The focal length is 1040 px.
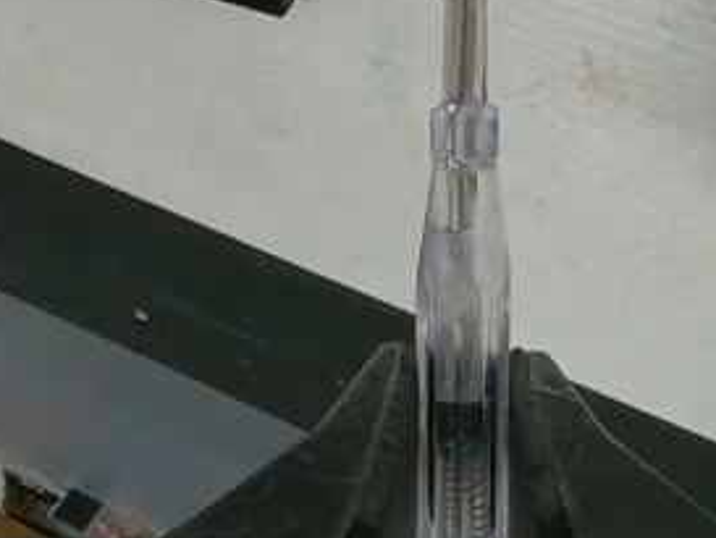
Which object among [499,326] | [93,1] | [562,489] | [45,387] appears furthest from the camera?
[45,387]

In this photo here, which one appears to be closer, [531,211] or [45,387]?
[531,211]

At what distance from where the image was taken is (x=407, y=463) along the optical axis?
0.104m

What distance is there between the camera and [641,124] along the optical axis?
19.8cm

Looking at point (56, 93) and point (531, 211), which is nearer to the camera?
point (531, 211)

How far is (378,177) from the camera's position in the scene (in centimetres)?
26.3

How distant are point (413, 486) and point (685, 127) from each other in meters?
0.110

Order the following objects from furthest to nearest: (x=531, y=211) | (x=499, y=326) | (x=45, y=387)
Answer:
(x=45, y=387) → (x=531, y=211) → (x=499, y=326)

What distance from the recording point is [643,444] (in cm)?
30.7

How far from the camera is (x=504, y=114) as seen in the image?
0.218 m

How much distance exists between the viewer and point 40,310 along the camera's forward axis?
501mm

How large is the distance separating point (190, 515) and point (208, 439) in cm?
20.1

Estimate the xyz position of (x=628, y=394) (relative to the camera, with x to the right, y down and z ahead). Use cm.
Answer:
(7.7, 3.6, 28.7)

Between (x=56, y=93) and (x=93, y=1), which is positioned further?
(x=56, y=93)

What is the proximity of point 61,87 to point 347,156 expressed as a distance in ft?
0.332

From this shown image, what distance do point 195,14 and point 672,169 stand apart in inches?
4.63

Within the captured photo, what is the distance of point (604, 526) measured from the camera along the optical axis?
0.258ft

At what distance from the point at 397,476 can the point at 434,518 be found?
36 mm

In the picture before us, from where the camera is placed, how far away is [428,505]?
0.130 meters

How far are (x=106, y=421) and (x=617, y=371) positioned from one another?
40.0cm

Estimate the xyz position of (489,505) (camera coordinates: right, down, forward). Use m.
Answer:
(0.017, 0.030, 0.130)

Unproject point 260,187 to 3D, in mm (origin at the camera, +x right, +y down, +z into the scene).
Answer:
(-27, -23, 300)

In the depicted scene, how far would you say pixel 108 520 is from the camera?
82.2cm
